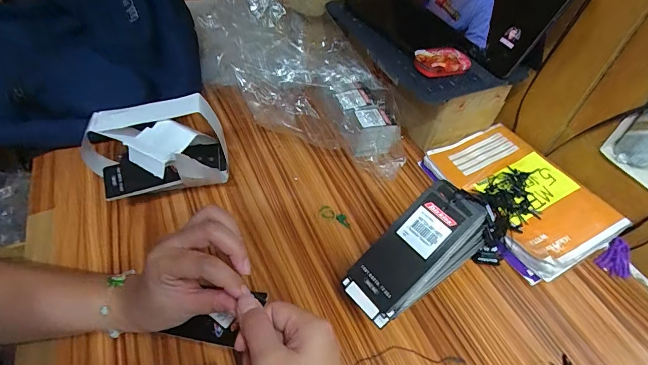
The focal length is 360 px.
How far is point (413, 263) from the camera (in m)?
0.312
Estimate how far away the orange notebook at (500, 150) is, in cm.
45.7
